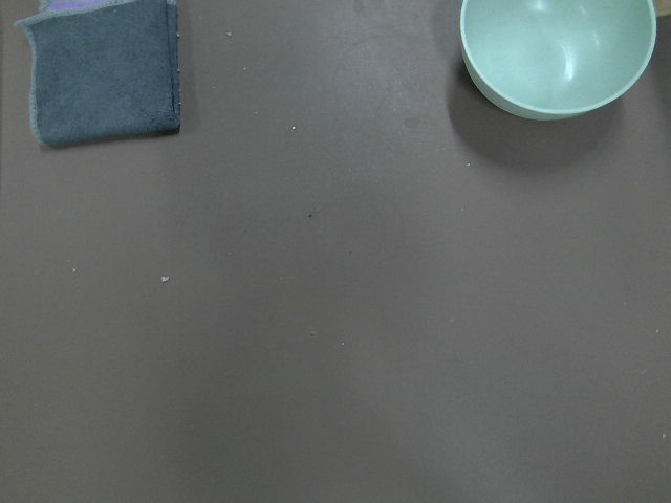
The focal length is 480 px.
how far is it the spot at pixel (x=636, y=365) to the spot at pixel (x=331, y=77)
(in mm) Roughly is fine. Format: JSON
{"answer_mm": 324}
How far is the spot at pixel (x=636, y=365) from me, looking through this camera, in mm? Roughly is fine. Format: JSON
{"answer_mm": 357}
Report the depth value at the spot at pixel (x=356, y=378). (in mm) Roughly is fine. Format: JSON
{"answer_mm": 371}
